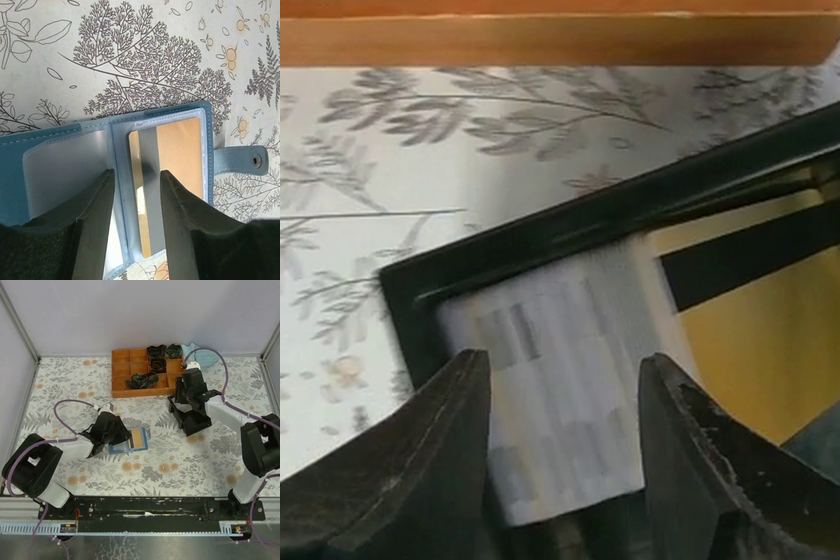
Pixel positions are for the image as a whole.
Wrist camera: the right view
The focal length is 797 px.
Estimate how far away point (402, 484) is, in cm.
8.5
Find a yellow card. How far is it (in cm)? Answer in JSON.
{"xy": [784, 333], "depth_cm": 19.8}
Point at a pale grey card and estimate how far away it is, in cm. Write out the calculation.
Pixel: (552, 320)
Edges: (541, 268), (619, 495)
Span in pixels = sqrt((619 - 541)^2 + (495 - 268)^2) = 240 px
True span ≈ 5.2 cm
Distance from the camera = focal length * true span / span in pixels = 797 * 5.2 / 240 = 17.3 cm
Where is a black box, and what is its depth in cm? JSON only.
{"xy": [642, 199], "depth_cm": 16.7}
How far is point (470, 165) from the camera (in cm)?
25.3
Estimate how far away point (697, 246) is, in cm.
18.3
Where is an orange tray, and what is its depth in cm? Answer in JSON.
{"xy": [334, 26], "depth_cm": 21.4}
